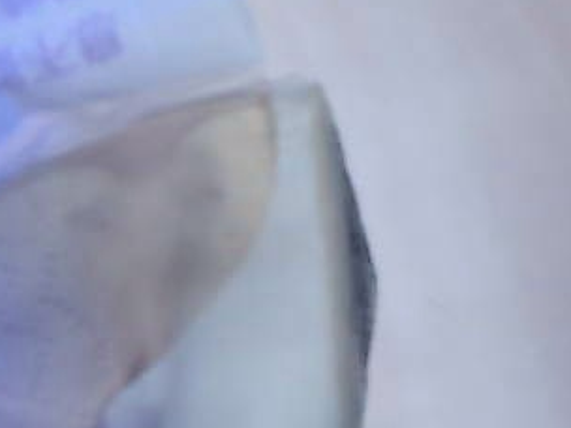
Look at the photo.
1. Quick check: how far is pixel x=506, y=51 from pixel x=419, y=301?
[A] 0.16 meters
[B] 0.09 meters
B
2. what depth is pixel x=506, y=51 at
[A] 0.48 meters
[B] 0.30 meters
B
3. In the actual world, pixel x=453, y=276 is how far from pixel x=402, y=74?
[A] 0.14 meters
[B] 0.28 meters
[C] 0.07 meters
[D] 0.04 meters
C
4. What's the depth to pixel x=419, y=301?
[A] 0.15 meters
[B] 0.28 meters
B
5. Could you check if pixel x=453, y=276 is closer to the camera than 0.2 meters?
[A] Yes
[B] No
B
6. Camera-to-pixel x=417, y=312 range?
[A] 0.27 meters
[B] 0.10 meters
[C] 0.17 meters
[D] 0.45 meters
A
